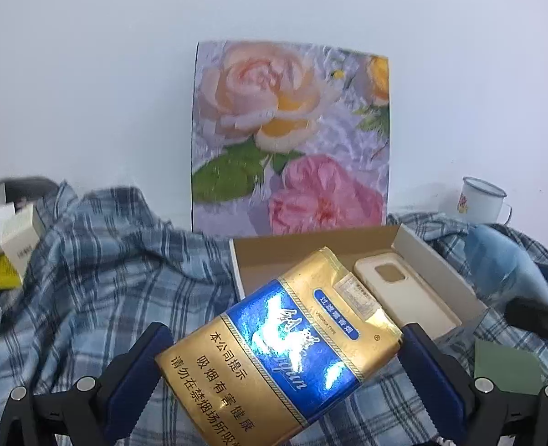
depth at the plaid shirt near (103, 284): 27 cm.
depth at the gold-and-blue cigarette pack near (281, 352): 9 cm.
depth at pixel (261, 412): 8 cm.
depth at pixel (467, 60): 43 cm.
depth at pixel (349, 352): 9 cm.
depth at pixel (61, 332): 20 cm.
